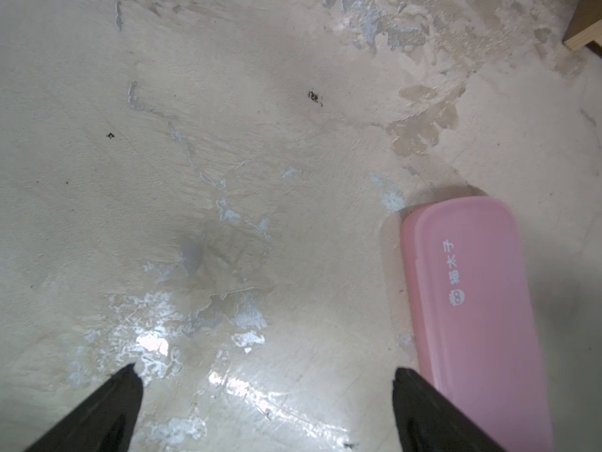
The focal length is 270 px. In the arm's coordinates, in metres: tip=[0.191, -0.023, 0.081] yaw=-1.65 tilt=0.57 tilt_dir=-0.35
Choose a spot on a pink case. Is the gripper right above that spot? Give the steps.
Pink case: at (480, 361)
Spot straight below the gripper: (253, 326)
Gap right in the image ≈ 0.143 m
Gap up in the image ≈ -0.023 m
Image right, in the arm's axes = (cos(yaw), sin(yaw)) = (cos(-1.65), sin(-1.65)) = (-0.079, -0.997)
Image up, in the arm's axes = (-sin(yaw), cos(yaw)) = (0.997, -0.079)
Move = gap right * image right + gap up * image up = 0.143 * (-0.079, -0.997) + (-0.023) * (0.997, -0.079) = (-0.034, -0.141) m
Target = tip + move = (0.191, -0.023) + (-0.034, -0.141) = (0.157, -0.164) m
Distance to move = sqrt((-0.034)^2 + (-0.141)^2) = 0.145 m
Lined up (within 0.02 m)? 0.145 >= 0.02, so no
